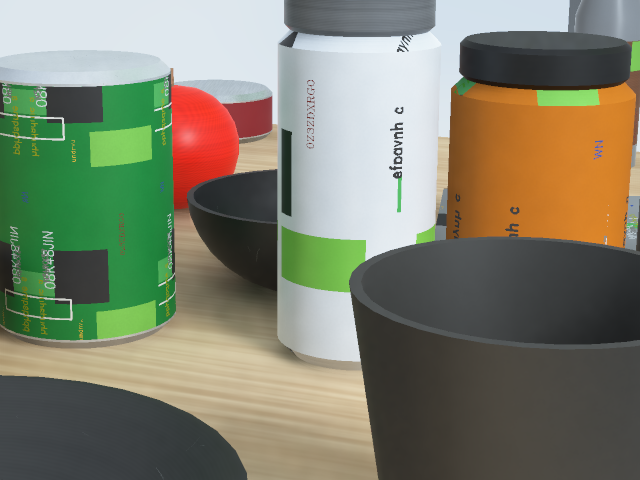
<question>Along the optical axis, what's the offset from the spot at (543,252) to the spot at (508,118)? [inches] Roughly is fine. Just the number.</question>
<answer>5</answer>
<question>What is the true 3D distance from the jar seen at (350,158) to the can seen at (86,197)? [inches] Roughly is fine. Just the number.</question>
<answer>4</answer>
<question>For this image, is the camera closer to the spot at (211,165) or not, when compared with the can seen at (86,197)? Write 1 for yes and 0 for no.</question>
<answer>0</answer>
<question>Is the jar seen at (350,158) more distant from the camera than 10 inches? Write 1 for yes and 0 for no.</question>
<answer>1</answer>
